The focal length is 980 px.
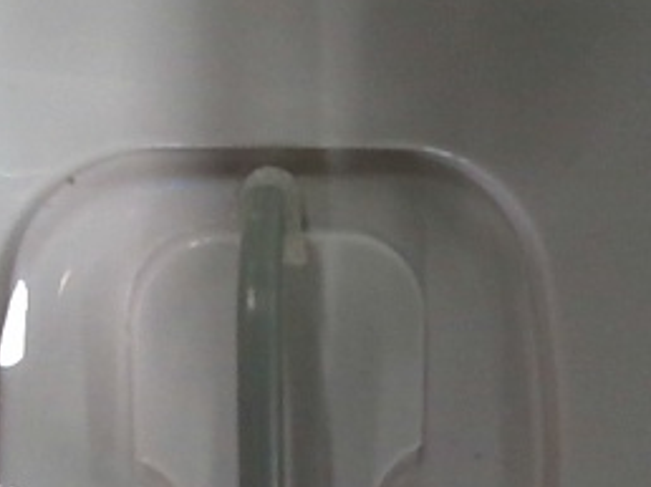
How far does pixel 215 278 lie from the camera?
7.99 inches

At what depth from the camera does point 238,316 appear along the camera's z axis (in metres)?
0.189

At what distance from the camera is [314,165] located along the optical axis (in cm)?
21.0

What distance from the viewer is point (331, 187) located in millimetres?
210

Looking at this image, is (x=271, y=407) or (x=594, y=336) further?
(x=594, y=336)

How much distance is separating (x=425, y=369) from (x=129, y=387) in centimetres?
6.3

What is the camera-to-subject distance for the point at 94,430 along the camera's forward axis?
0.678 feet

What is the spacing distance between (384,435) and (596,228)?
65 mm

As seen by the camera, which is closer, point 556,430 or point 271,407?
point 271,407

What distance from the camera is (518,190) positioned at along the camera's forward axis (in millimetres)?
213

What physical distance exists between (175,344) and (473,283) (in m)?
0.065

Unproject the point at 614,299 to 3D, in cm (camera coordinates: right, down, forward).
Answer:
(6.4, 1.2, 21.7)

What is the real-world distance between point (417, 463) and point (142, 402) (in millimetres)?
61

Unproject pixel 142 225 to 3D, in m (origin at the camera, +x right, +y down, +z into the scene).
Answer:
(-0.038, -0.004, 0.205)

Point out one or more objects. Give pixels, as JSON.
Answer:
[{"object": "clear recessed handle", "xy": [263, 377]}]

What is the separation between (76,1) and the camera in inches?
7.96

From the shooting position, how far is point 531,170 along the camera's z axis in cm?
21.3
